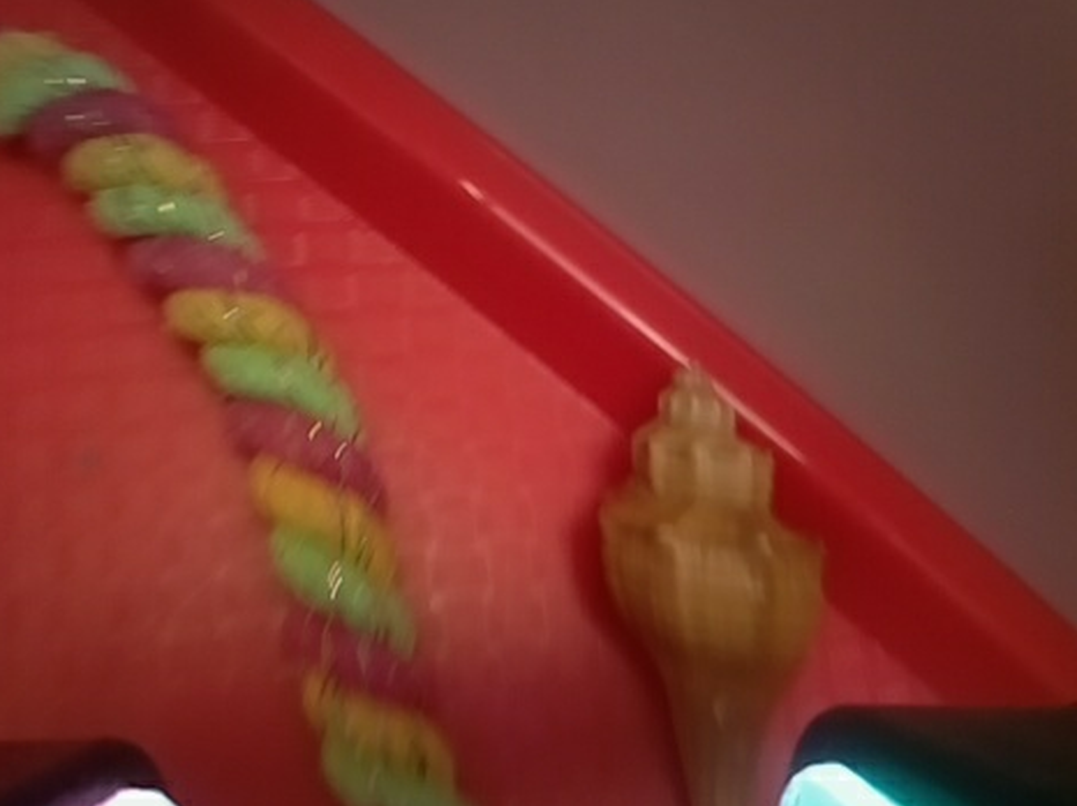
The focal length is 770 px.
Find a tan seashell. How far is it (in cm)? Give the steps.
Location: (708, 596)
Edges: (655, 667), (820, 615)
Apparent span = sqrt((820 - 655)**2 + (667 - 615)**2) = 173 px
Actual span ~ 2.5 cm
Distance from the camera = focal length * actual span / apparent span = 770 * 2.5 / 173 = 11.1 cm
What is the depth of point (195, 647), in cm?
11.8
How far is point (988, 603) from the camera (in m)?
0.130
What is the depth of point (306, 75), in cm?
13.1
